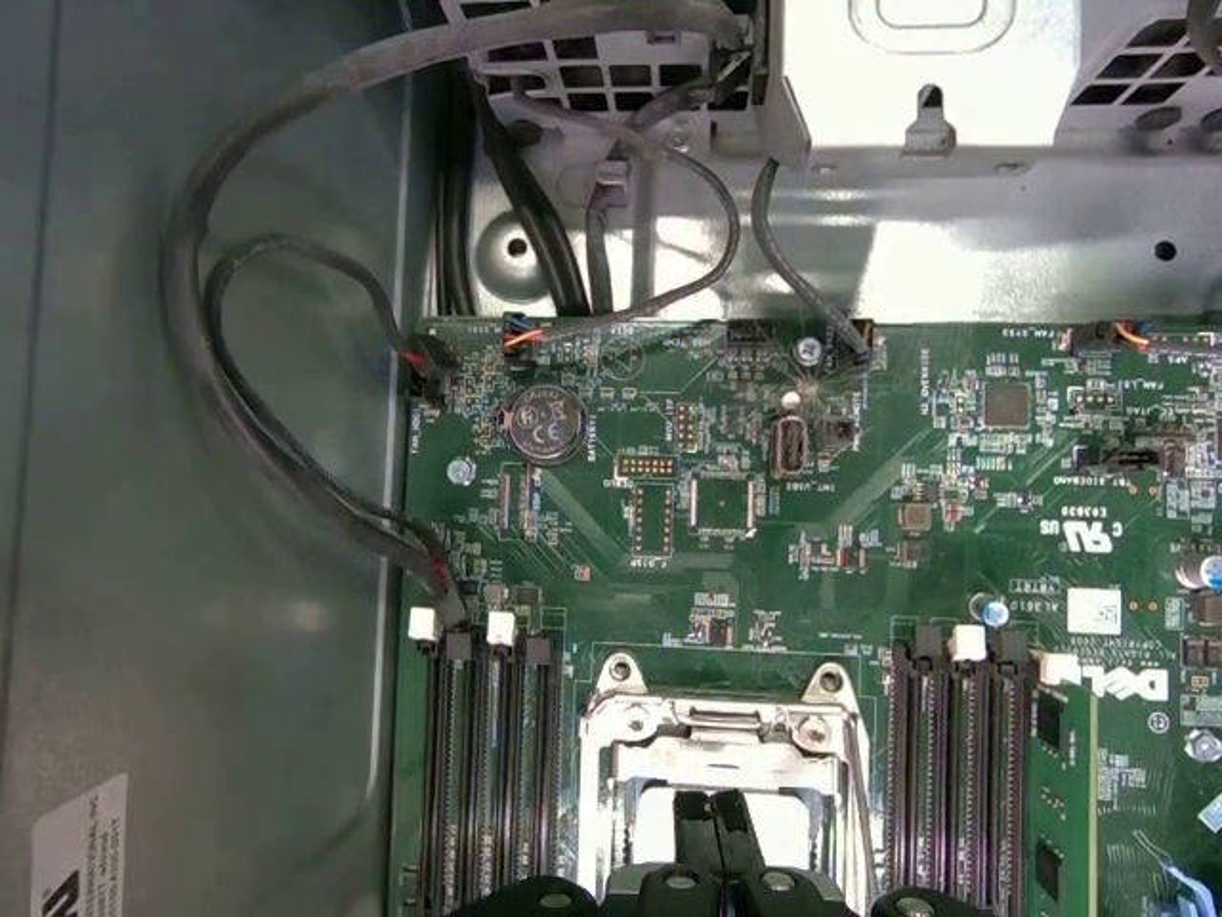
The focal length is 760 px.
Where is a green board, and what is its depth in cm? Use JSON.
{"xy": [860, 518], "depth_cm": 20.1}
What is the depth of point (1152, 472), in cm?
19.5
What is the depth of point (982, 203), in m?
0.217
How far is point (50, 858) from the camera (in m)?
0.100
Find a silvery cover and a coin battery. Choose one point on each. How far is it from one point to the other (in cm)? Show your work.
Silvery cover: pixel (711, 726), depth ≈ 19.8 cm
Coin battery: pixel (550, 426), depth ≈ 20.5 cm
Difference in the image plane ≈ 8.9 cm
Depth difference = 20.5 - 19.8 = 0.7 cm
Straight-line distance = √(difference in the image plane² + depth difference²) = √(8.9² + 0.7²) = 8.9 cm
